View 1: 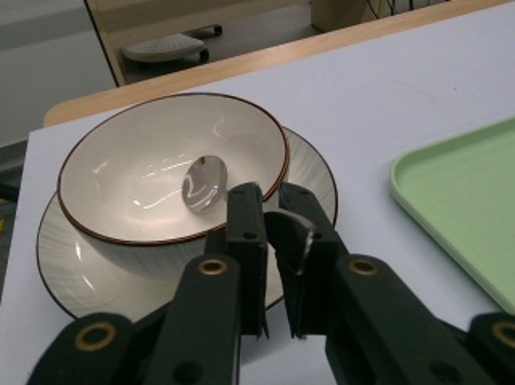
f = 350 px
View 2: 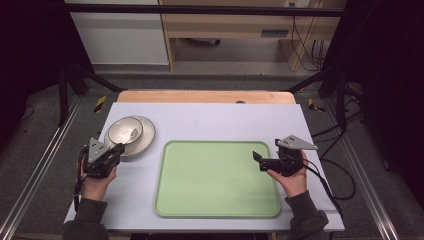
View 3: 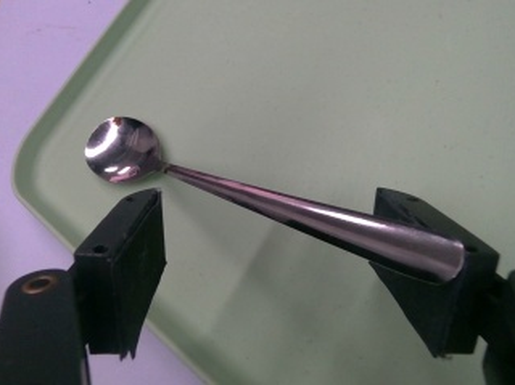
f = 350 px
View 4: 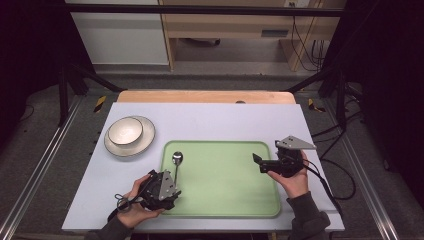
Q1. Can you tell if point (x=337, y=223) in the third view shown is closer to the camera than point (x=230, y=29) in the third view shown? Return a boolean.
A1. True

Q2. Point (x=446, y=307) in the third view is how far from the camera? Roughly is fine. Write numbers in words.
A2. Three inches

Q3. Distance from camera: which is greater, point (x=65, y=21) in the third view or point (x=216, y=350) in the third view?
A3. Point (x=65, y=21) in the third view

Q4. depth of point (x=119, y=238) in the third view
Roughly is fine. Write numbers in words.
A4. Three inches

